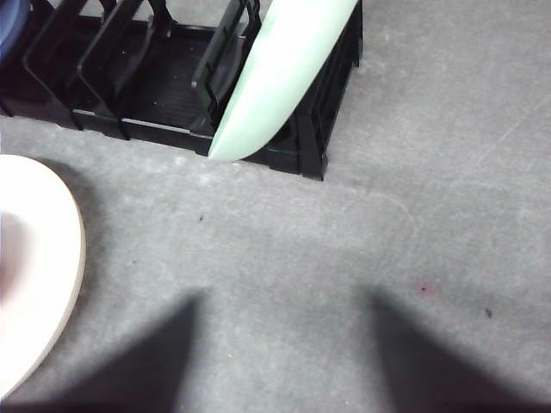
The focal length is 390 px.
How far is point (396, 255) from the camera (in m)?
0.249
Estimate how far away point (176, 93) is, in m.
0.334
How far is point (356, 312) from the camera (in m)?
0.239
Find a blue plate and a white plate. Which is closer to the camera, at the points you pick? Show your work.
Blue plate: pixel (9, 38), depth ≈ 35.0 cm
White plate: pixel (43, 247), depth ≈ 29.6 cm
Comparison: 29.6 < 35.0
Closer: white plate
